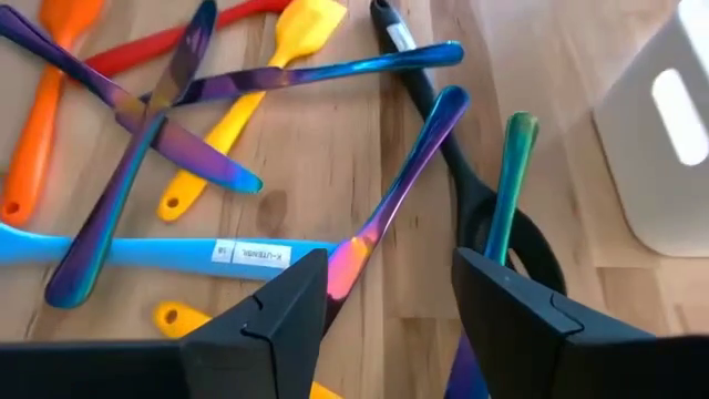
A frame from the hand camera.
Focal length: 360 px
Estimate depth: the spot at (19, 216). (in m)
approx. 0.191 metres
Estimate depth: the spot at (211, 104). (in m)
approx. 0.239 metres
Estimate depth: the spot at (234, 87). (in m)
approx. 0.235 metres
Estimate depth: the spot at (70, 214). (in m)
approx. 0.201 metres
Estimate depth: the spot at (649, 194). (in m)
approx. 0.211 metres
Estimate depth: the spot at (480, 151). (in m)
approx. 0.243 metres
